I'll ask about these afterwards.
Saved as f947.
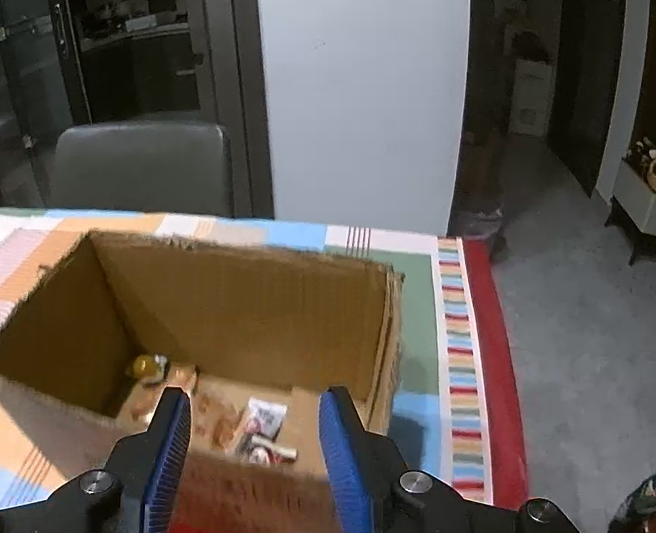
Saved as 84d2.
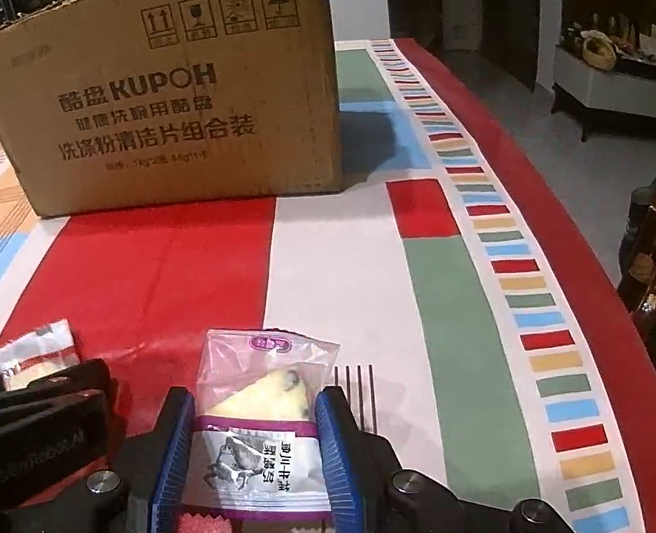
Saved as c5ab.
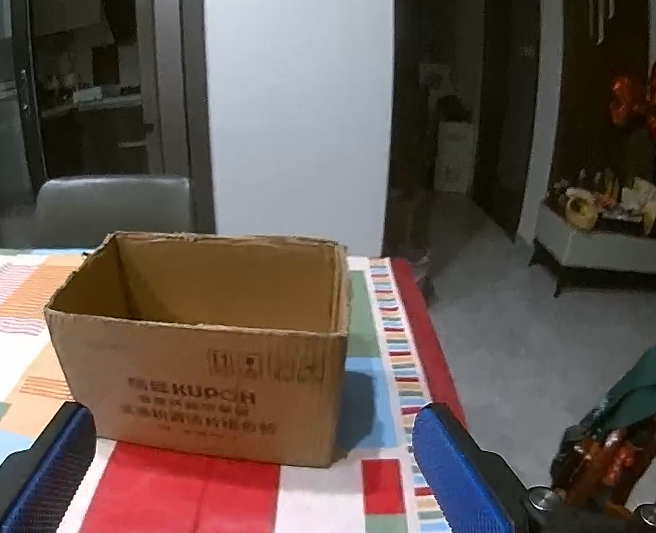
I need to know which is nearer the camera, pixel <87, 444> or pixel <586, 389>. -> pixel <87, 444>
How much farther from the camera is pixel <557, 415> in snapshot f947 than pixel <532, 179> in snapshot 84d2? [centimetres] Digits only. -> 88.6
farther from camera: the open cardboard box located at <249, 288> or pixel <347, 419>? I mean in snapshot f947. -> open cardboard box located at <249, 288>
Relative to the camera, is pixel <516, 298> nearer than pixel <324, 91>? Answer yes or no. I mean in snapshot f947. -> no
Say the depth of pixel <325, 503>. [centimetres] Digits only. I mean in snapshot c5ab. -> 32.5
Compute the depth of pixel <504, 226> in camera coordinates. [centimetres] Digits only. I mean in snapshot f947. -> 200.2
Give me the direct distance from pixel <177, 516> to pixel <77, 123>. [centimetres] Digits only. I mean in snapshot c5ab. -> 364.5
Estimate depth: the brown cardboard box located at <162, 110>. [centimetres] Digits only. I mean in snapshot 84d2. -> 23.0
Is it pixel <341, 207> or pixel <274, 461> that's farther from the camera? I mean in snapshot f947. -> pixel <341, 207>
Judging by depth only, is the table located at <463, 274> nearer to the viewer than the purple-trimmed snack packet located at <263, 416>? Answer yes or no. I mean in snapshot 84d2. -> no
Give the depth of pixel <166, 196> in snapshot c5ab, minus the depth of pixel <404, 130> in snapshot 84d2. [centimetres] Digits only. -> 42.8
